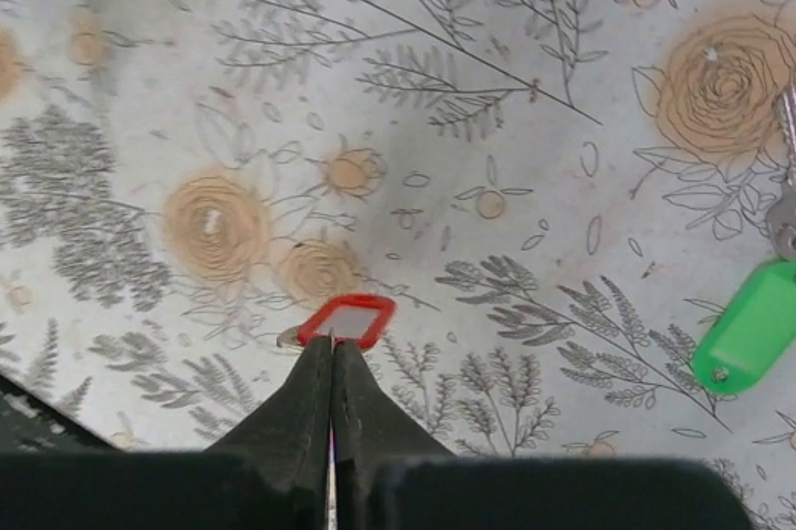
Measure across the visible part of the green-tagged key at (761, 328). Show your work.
Real span ≈ 2.3 cm
Edges: (730, 302), (786, 349)
Span in pixels = √((786 − 730)² + (349 − 302)²) = 73 px
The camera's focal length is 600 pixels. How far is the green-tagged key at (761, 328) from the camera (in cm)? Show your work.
Depth = focal length × real span ÷ span in pixels = 600 × 2.3 ÷ 73 = 18.9 cm
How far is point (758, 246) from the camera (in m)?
0.186
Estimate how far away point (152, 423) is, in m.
0.245
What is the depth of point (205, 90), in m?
0.205
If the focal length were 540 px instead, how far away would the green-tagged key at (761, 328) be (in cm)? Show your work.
Depth = focal length × real span ÷ span in pixels = 540 × 2.3 ÷ 73 = 17.0 cm
